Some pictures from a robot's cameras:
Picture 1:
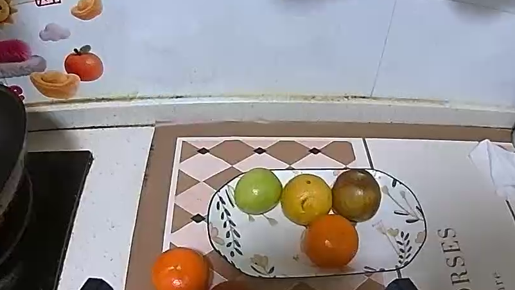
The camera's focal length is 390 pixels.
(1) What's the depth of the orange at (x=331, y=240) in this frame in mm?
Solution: Around 418 millimeters
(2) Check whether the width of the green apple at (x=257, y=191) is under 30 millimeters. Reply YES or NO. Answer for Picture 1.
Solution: NO
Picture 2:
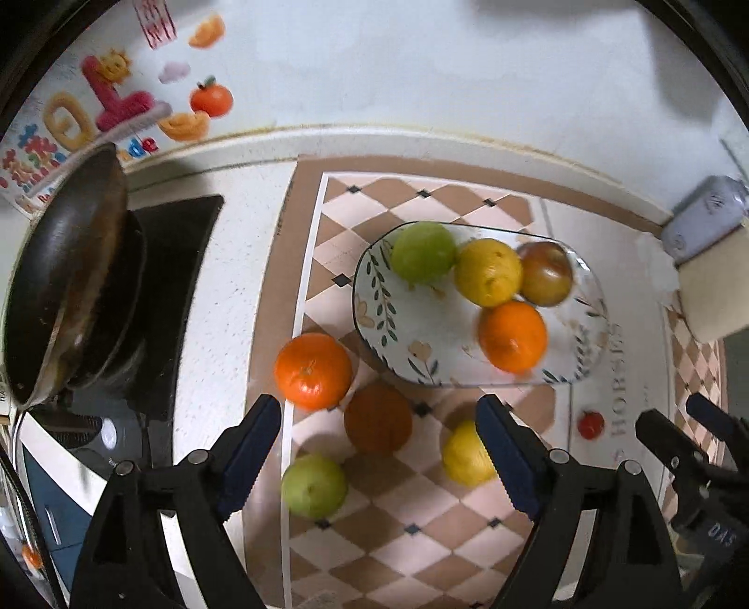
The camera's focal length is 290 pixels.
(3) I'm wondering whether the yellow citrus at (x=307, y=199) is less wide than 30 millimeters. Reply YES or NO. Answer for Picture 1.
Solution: NO
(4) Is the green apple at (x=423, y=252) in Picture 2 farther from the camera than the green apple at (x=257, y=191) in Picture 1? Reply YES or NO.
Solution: NO
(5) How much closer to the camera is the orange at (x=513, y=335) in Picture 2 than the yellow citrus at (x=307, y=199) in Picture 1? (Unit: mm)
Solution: 237 millimeters
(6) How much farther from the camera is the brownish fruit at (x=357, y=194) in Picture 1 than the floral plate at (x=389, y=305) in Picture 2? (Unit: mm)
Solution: 192 millimeters
